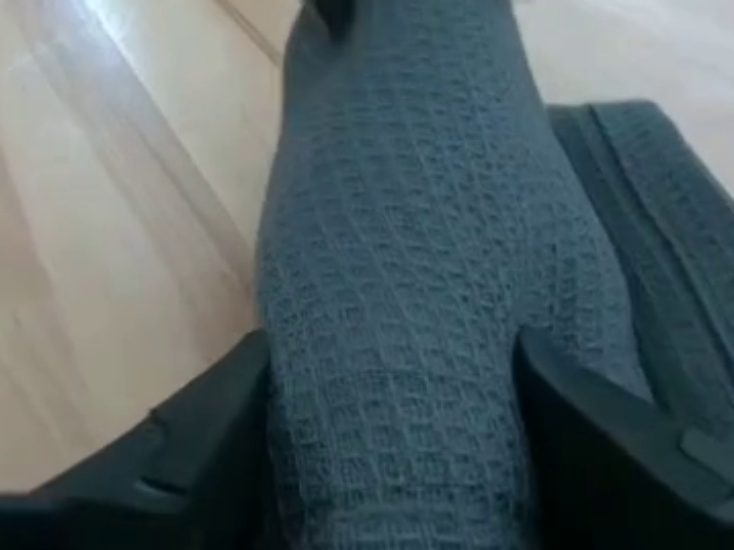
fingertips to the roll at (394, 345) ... 2.0 centimetres
